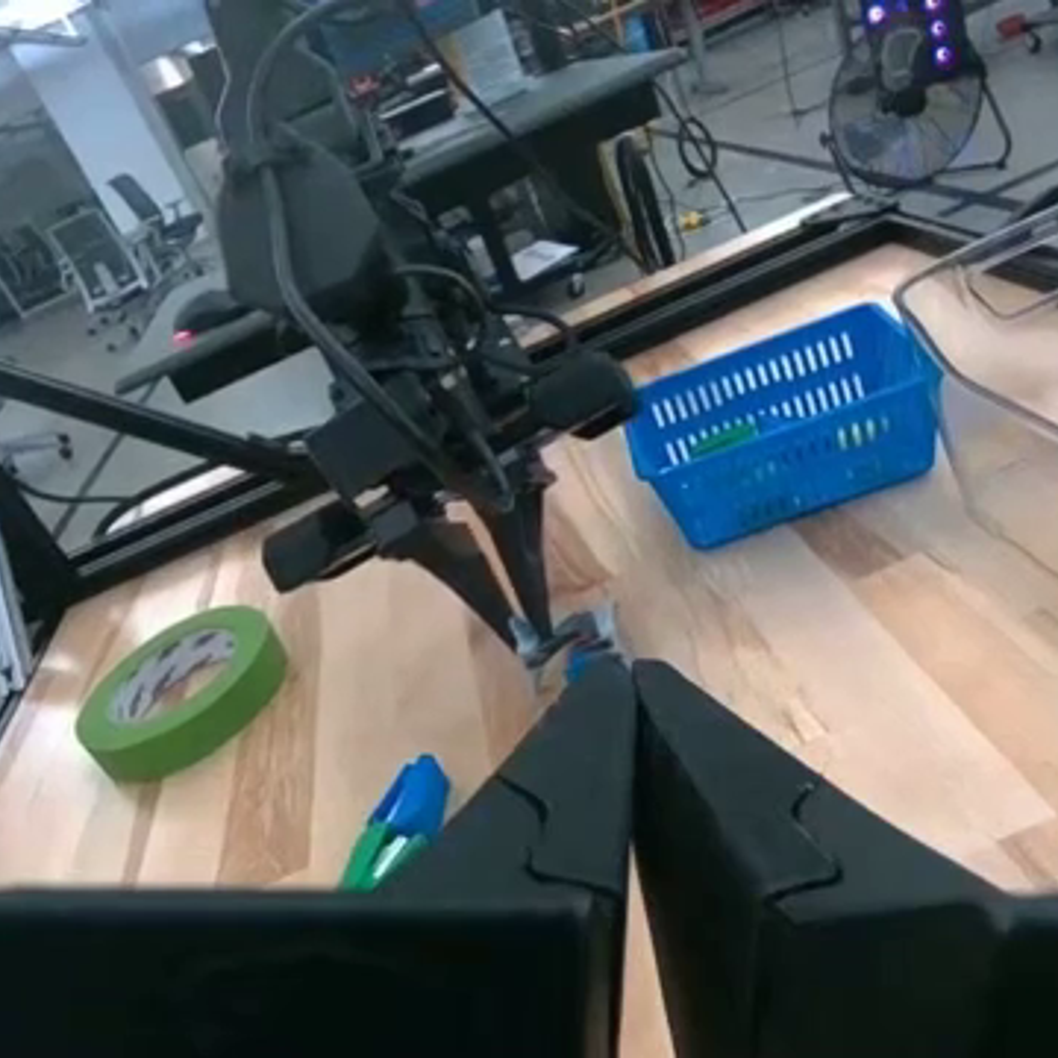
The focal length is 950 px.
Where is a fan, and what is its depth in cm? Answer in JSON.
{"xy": [912, 77], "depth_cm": 334.9}
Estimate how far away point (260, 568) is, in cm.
68.1
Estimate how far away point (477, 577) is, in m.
0.43
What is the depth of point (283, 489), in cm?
75.4
